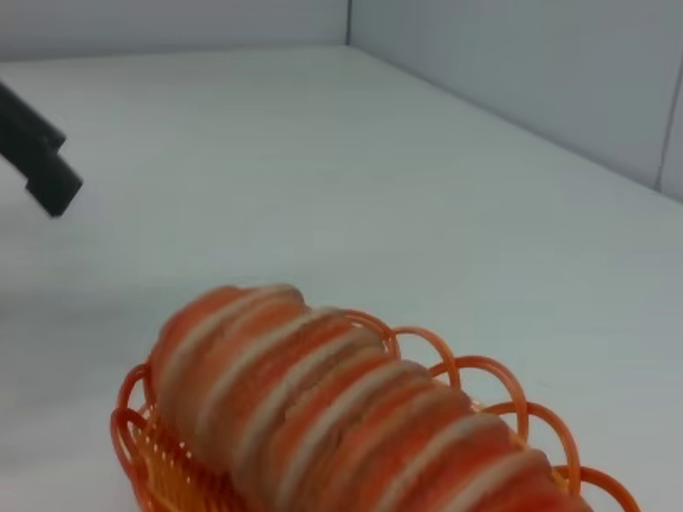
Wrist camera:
The camera is separated from the spot at (265, 161) by 63.6 cm.
The spot at (257, 160) and the spot at (262, 267) are 15.8 cm apart.
The depth of the spot at (262, 267) is 49.6 cm.
The estimated depth of the spot at (638, 96) from the camera is 61.5 cm.
Between the spot at (257, 160) and the spot at (240, 301), the lens is nearest to the spot at (240, 301).
